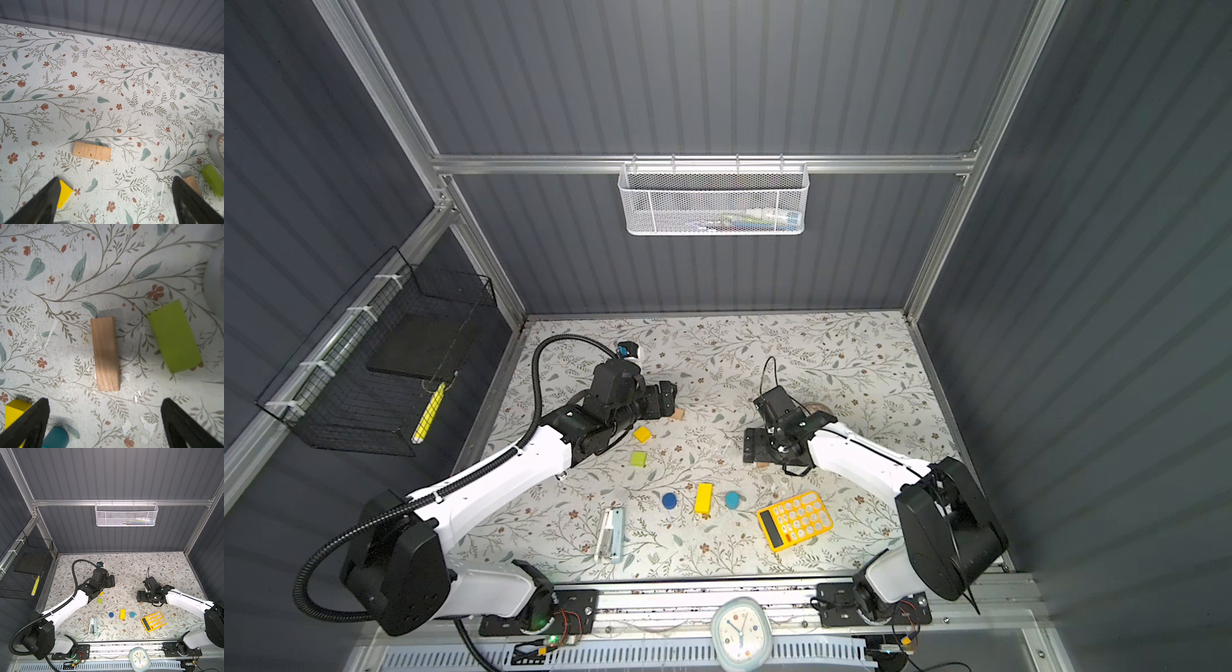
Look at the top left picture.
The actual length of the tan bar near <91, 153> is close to 7.5 cm.
